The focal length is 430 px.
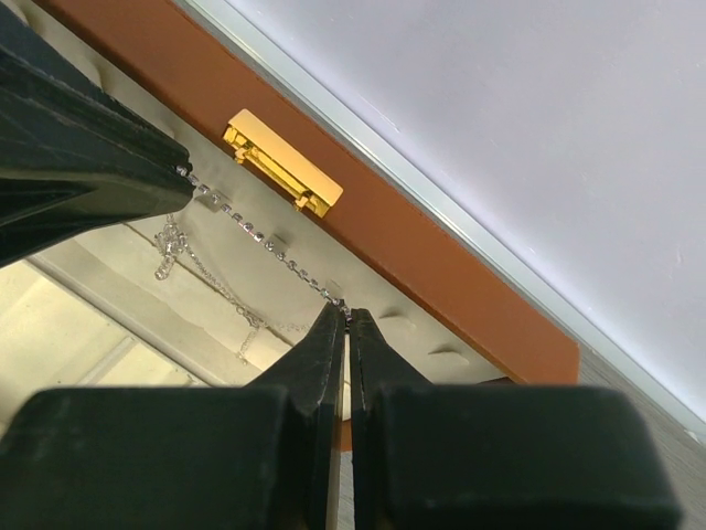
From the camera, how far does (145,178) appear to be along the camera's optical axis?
106 millimetres

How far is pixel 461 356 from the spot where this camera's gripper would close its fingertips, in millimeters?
44

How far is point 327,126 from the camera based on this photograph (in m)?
0.376

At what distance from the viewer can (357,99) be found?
1.278ft

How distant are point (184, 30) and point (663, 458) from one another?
559 millimetres

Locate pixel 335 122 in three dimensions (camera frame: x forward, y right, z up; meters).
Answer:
(0.387, -0.017, 0.128)

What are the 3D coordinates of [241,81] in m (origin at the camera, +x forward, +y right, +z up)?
(0.112, -0.030, 0.048)

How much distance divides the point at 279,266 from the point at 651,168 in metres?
0.273

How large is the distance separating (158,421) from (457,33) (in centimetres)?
32.2

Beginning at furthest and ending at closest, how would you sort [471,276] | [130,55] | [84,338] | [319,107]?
[319,107], [84,338], [471,276], [130,55]

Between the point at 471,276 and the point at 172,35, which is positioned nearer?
the point at 172,35

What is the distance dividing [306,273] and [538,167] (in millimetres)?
261

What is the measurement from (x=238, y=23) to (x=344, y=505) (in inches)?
15.72

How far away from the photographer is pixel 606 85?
0.267m

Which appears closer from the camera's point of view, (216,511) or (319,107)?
(216,511)

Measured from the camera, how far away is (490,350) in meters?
0.125

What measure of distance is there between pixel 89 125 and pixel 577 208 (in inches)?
14.12

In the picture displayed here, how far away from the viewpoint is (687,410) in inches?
18.90

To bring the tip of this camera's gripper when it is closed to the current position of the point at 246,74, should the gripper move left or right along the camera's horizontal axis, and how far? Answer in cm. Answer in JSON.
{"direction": "left", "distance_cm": 2.6}

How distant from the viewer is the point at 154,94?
0.104 metres

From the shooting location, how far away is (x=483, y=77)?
0.308 metres

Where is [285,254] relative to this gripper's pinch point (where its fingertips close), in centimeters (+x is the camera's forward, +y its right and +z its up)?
(0.9, -2.3, 2.2)

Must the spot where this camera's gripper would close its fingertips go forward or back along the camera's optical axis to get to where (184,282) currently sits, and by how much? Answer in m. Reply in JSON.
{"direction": "forward", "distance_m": 0.066}

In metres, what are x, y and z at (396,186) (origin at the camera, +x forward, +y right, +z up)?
(0.393, 0.038, 0.071)

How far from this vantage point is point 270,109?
113 mm

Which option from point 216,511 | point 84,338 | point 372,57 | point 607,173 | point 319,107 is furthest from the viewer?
point 319,107

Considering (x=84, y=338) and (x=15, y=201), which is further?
(x=84, y=338)
